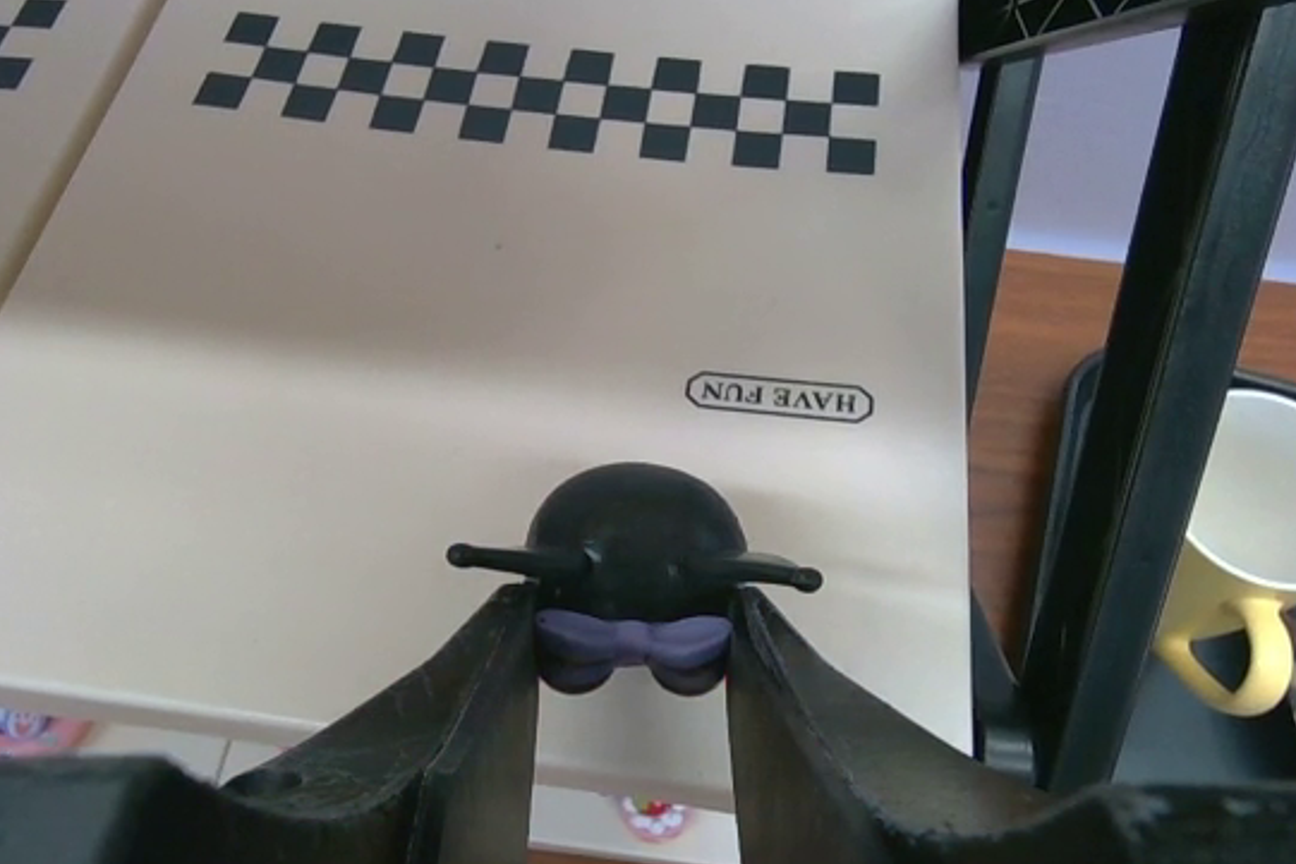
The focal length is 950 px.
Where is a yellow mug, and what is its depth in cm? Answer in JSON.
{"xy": [1285, 525], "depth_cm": 34.4}
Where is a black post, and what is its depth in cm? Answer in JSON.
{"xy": [1249, 65], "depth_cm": 13.7}
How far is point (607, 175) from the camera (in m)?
0.24
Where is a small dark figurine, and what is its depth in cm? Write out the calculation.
Pixel: (636, 561)
Endpoints: (553, 491), (722, 668)
Apparent span = √((722 − 553)² + (668 − 491)²) = 245 px
Actual span ≈ 3.8 cm
Depth = focal length × actual span ÷ apparent span = 950 × 3.8 ÷ 245 = 14.7 cm
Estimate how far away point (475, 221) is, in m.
0.24
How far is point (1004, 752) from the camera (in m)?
0.18
